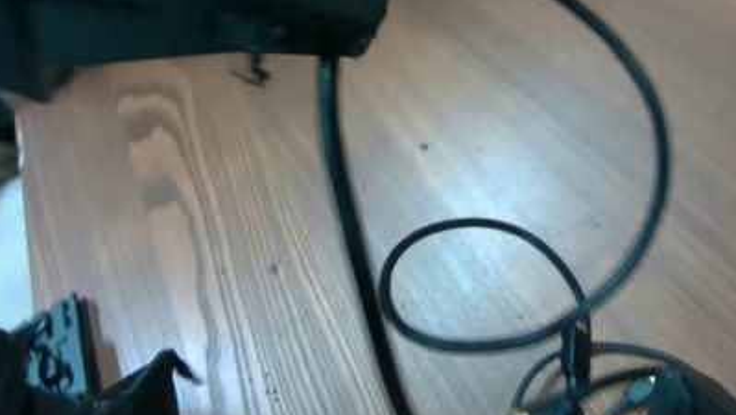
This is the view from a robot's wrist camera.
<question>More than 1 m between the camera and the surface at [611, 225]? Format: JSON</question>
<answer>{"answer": false}</answer>
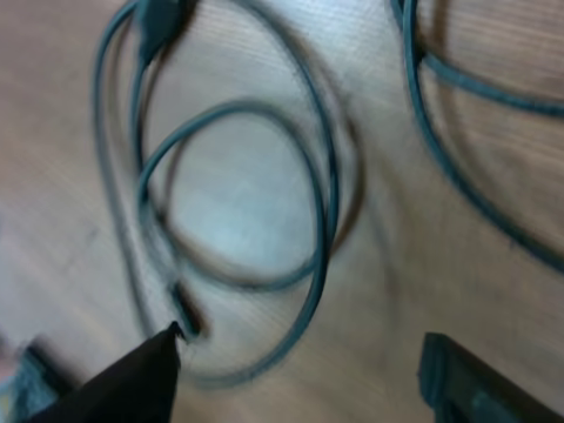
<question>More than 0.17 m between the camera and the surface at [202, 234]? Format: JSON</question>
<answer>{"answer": true}</answer>
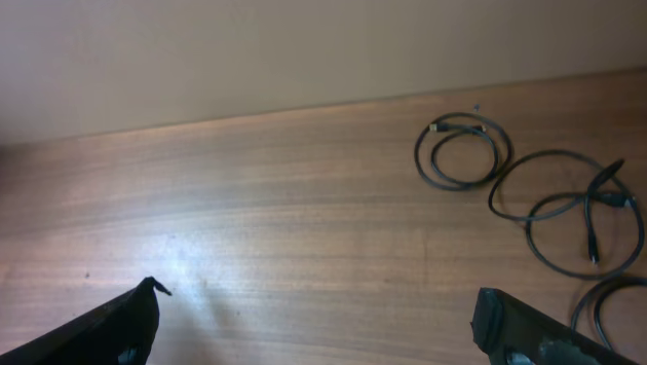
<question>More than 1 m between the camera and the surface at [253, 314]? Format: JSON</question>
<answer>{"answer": false}</answer>
